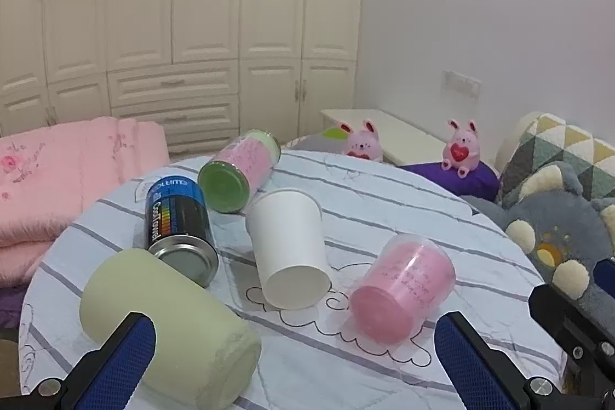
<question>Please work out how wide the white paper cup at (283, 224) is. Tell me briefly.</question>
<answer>It measures about 56 mm.</answer>
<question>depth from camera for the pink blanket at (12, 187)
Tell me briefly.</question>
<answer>Estimated at 717 mm.</answer>
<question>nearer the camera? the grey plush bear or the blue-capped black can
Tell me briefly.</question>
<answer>Pretty sure it's the blue-capped black can.</answer>
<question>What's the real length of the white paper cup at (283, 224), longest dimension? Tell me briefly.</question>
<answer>Probably 102 mm.</answer>
